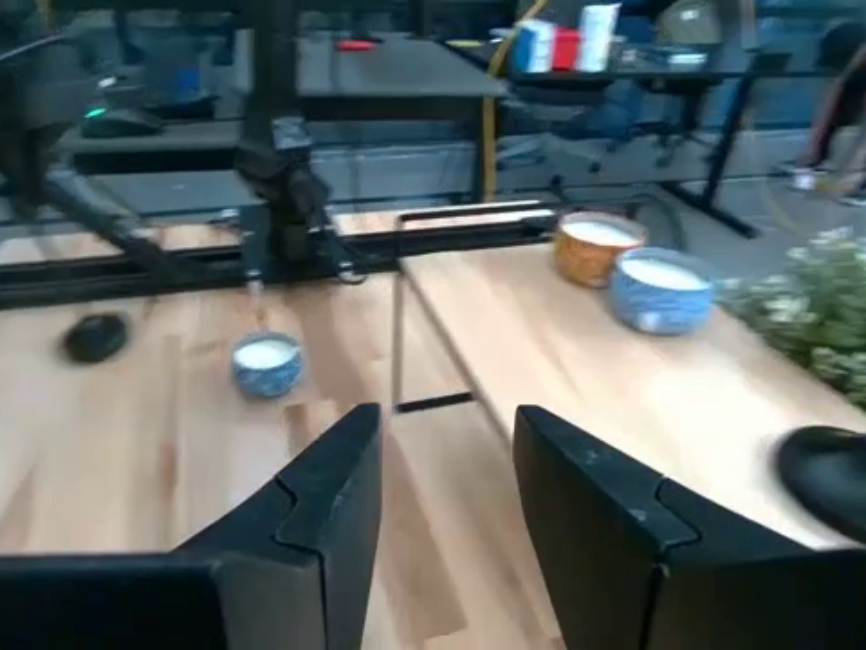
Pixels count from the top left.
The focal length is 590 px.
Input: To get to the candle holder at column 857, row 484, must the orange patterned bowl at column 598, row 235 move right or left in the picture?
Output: Right
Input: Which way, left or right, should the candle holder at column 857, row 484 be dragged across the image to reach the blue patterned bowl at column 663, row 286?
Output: Left
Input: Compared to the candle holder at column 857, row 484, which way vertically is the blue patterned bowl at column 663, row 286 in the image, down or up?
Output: Up
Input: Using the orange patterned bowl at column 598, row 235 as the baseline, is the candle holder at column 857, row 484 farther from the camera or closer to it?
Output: Closer
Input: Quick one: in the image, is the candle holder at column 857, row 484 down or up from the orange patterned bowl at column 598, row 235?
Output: Down
